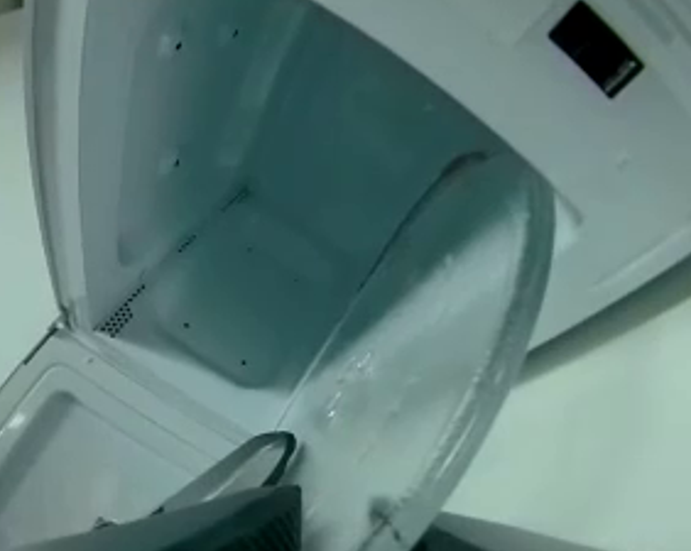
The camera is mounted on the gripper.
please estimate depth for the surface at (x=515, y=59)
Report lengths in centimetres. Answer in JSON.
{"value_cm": 8.0}
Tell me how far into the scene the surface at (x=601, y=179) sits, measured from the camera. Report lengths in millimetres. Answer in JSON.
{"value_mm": 89}
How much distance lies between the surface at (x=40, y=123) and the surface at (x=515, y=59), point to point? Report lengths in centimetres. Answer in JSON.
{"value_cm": 19.5}
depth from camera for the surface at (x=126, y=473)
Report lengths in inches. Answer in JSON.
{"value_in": 9.3}
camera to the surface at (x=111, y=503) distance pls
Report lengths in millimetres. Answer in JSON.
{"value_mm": 220}
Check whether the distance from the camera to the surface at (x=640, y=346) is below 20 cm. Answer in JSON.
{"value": true}
